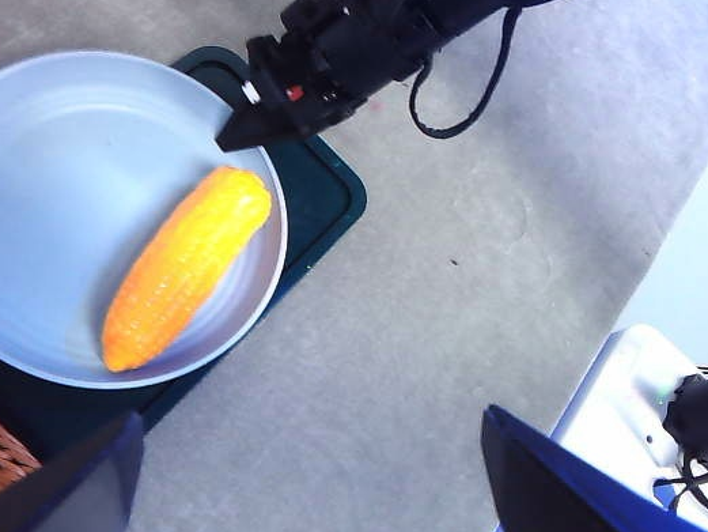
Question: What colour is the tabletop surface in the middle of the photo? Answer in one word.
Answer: Grey

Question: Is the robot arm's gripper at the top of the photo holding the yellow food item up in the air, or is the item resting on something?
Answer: Resting on something

Question: How far off is the corn @ [186, 264] from whoever took this picture? I need it in centimetres. Tell me briefly.
Answer: Maybe 34.0 cm.

Question: 3 cm: is the corn @ [186, 264] wider than that? (Y/N)
Answer: Y

Question: I'd like the real length of the corn @ [186, 264], please. I need it in centimetres. Tell me briefly.
Answer: About 14.1 cm, I think.

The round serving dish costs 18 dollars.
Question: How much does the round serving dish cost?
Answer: The round serving dish costs 18 dollars.

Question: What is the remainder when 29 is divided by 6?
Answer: The remainder is 5.

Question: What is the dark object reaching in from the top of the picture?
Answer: It is a black robot arm with a gripper.

